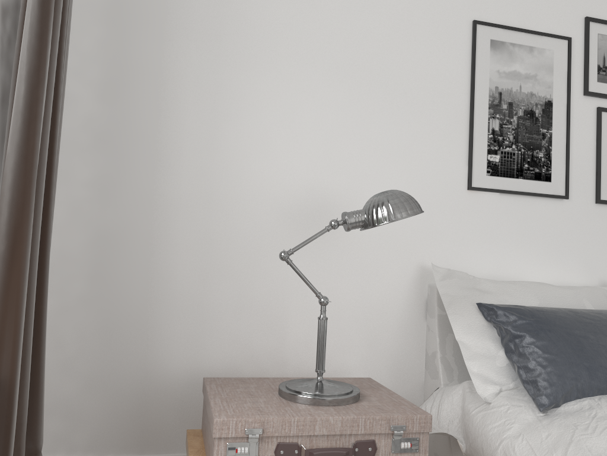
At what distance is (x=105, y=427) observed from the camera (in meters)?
2.01

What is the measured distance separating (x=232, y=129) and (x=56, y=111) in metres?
0.77

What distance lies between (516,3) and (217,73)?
1.52 m

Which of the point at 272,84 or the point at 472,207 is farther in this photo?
the point at 472,207

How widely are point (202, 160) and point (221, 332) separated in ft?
2.32

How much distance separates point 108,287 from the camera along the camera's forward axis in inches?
80.4

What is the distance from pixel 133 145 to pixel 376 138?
1.04m

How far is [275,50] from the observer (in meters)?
2.26

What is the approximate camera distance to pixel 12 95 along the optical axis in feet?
4.52

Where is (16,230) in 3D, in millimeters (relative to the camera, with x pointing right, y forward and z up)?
(-738, 1351, -5)

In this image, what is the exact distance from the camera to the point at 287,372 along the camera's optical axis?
2.19 meters

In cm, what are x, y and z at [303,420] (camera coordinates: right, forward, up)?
(0, 147, -54)

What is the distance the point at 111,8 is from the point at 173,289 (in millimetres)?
1150

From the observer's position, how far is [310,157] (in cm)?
227

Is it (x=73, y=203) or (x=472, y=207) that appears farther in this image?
(x=472, y=207)

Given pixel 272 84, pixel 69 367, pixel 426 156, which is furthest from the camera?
pixel 426 156

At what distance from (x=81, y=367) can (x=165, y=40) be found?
4.38 ft

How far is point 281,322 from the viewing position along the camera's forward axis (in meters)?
2.20

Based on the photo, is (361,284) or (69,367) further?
(361,284)

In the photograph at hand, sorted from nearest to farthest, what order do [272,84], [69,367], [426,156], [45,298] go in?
[45,298], [69,367], [272,84], [426,156]

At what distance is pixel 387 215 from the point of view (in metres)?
1.71

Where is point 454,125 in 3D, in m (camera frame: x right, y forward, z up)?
(0.70, 2.45, 0.48)

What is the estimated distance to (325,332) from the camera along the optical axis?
174cm
